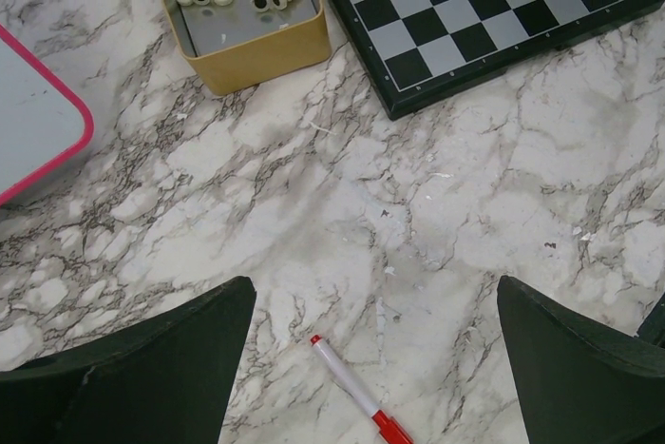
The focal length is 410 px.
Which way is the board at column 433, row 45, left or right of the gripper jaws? Right.
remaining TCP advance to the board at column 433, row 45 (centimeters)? Approximately 27.0 cm.
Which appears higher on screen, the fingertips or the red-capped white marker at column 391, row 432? The fingertips.
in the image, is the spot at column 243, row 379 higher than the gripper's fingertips No.
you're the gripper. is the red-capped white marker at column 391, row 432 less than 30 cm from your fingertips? Yes.
